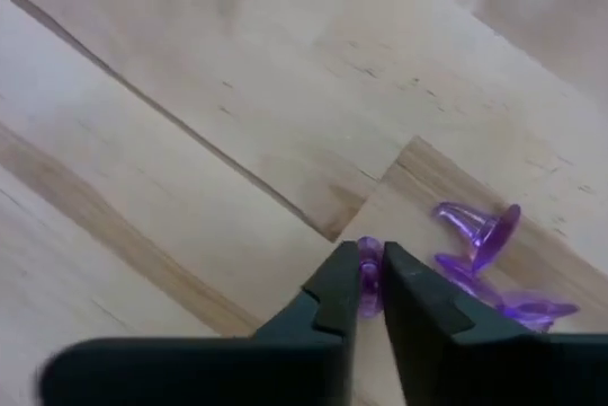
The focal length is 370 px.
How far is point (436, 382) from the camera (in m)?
0.064
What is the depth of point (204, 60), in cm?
12.0
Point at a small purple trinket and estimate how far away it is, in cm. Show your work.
Position in the image: (369, 291)
Opposite edges: (370, 237), (370, 316)
Apparent size = 316 − 237 = 79 px
Actual size ≈ 2.4 cm
Distance = focal length × actual size / apparent size = 370 × 2.4 / 79 = 11.2 cm
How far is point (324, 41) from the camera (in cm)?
12.1
